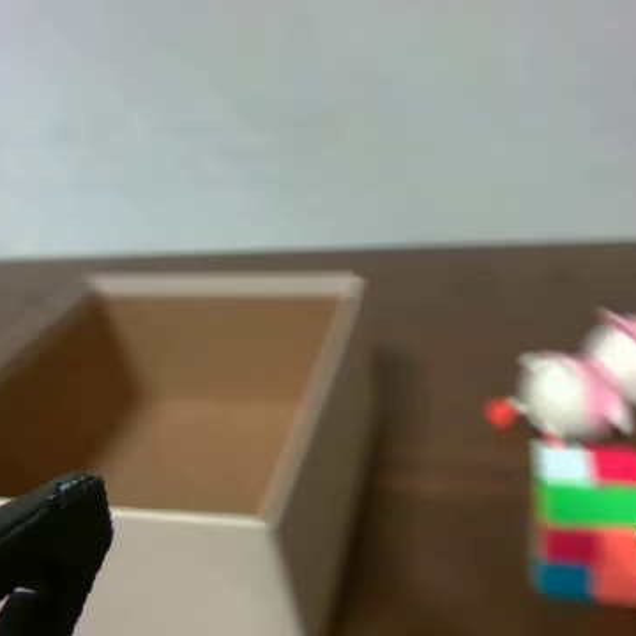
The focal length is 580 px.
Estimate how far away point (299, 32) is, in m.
0.51
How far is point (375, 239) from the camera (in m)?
0.60
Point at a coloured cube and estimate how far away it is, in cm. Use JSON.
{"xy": [592, 497], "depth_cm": 25.4}
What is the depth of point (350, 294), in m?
0.35
